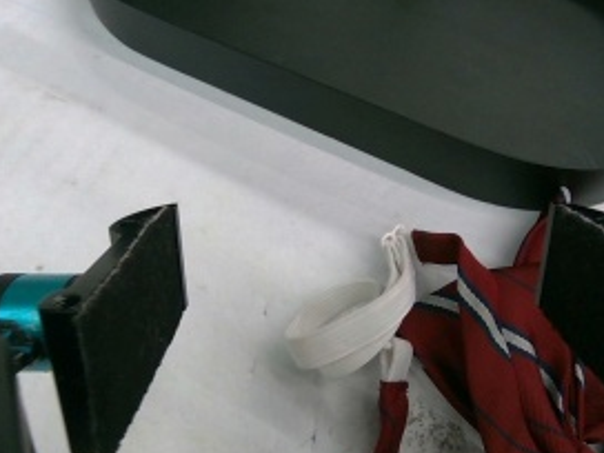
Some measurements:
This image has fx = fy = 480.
**Question:** Where along the depth axis is the white elastic strap, counting from the camera? If something is missing from the image, reply NOT_FOUND.
**Answer:** The distance between the lens and the white elastic strap is 135 mm.

**Question:** Estimate how far from the lens point (398, 183) is.
**Answer:** In camera coordinates, point (398, 183) has a depth of 186 mm.

